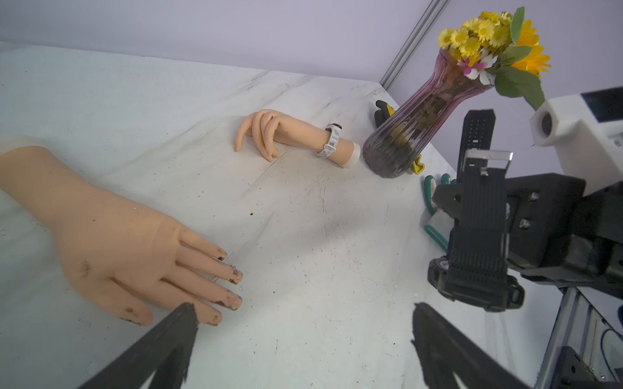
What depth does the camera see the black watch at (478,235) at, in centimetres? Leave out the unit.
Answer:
16.7
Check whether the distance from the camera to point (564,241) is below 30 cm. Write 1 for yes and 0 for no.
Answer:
1
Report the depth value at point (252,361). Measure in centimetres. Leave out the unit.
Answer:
21.5
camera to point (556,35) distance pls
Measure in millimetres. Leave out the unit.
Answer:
477
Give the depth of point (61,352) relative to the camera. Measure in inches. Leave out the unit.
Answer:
6.8
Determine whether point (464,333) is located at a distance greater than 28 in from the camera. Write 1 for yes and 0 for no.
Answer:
0
